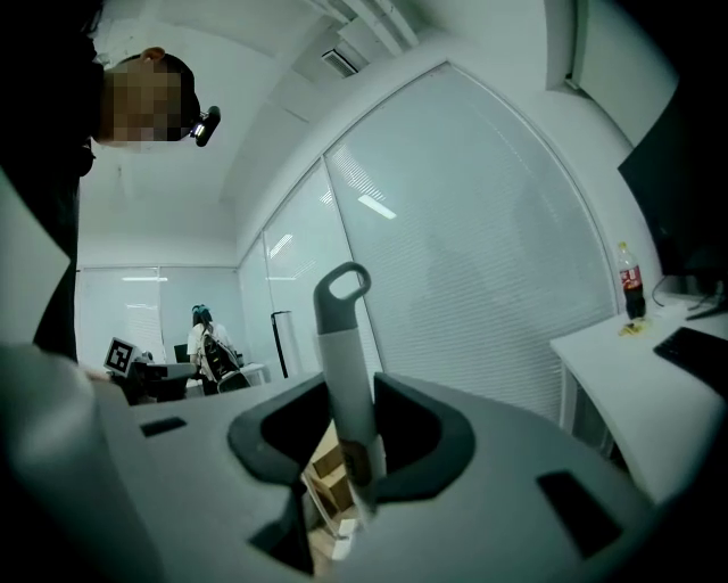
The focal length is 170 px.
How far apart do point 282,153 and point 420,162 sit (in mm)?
1634

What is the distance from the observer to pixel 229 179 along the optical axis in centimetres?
198.7

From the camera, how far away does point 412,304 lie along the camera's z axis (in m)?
0.816

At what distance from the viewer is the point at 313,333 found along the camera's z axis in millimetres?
1286

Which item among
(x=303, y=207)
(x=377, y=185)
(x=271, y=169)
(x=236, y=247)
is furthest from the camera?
(x=236, y=247)

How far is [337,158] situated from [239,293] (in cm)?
230.6

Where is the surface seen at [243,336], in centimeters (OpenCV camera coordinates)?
(-170.9, 66.8, 216.1)

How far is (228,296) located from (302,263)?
5.674 feet

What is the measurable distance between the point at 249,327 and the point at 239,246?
1.226 metres

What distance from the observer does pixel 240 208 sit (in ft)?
7.334

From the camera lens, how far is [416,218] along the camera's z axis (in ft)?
2.531

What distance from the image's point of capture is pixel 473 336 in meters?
0.651

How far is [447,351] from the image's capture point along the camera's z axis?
72.1 cm

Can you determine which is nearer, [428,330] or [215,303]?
[428,330]

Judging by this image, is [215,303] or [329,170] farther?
[215,303]

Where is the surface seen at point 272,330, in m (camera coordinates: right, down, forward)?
(-0.958, 0.432, 1.691)

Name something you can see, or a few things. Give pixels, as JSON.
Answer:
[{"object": "broom", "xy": [341, 342]}]

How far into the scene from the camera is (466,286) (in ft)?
2.173
